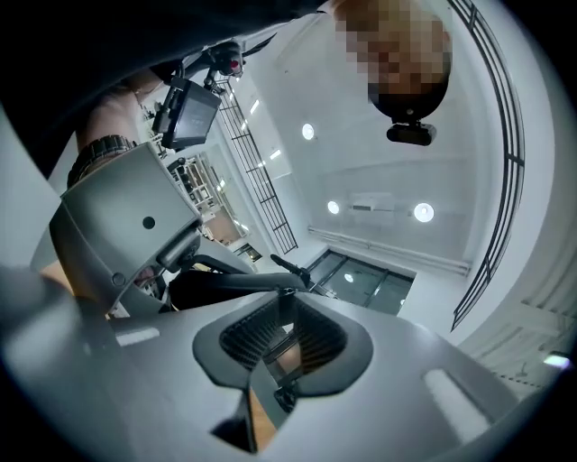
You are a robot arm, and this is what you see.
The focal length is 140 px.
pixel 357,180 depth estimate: 3529 millimeters
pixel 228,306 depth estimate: 72 millimeters
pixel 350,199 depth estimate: 3989 millimeters
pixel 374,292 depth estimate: 3005 millimeters
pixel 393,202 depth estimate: 2993 millimeters
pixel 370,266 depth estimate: 3776 millimeters
